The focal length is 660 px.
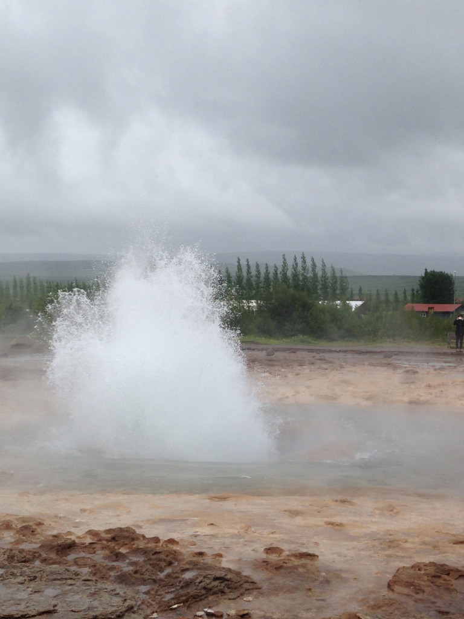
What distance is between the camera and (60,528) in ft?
20.3

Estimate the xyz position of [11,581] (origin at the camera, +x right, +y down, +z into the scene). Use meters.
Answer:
(-1.62, 2.00, 4.81)

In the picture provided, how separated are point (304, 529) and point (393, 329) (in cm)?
2080

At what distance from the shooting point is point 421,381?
14812 millimetres

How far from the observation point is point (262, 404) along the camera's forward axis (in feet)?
45.2

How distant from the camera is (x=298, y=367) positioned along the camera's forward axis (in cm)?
1742

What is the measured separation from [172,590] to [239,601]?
0.52m

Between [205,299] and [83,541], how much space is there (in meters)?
7.66

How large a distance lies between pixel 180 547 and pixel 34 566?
46.6 inches

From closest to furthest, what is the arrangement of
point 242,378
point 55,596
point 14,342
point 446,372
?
point 55,596
point 242,378
point 446,372
point 14,342

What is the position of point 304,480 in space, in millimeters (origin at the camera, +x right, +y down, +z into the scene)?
(912, 2156, 8281)

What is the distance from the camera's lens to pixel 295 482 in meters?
8.14

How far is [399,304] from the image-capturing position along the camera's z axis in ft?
133

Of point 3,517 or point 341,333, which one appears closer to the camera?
point 3,517

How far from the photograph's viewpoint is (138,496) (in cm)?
749

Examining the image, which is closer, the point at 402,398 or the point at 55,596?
the point at 55,596

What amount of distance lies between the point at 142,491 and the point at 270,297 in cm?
2287

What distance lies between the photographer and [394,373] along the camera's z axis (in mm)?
16016

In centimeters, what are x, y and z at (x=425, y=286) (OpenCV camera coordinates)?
(1675, -197, 5688)

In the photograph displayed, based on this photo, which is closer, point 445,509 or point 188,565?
point 188,565

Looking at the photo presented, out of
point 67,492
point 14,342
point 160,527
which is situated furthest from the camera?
point 14,342

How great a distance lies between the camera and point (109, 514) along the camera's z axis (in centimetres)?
670

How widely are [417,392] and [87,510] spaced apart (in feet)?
29.4
